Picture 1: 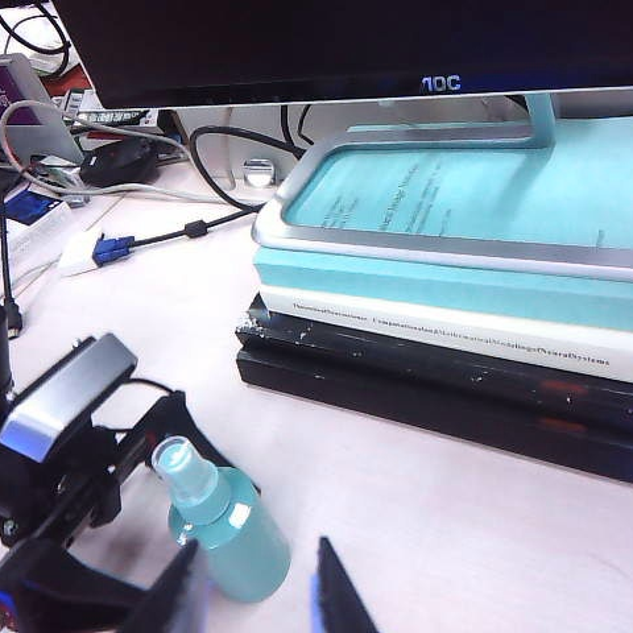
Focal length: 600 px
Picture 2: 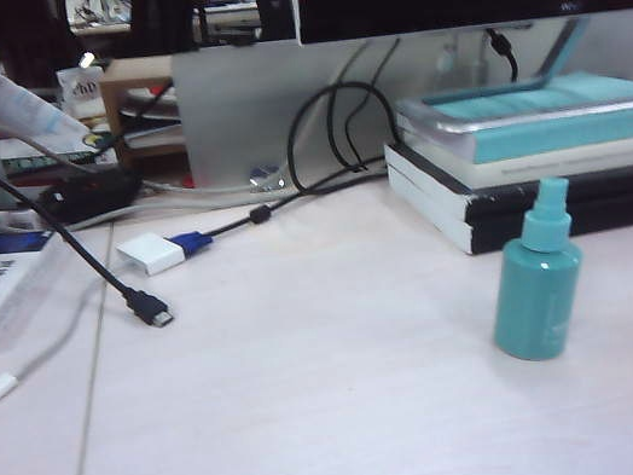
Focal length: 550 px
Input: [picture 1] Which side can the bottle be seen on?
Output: left
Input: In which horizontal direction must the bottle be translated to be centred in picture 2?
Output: left
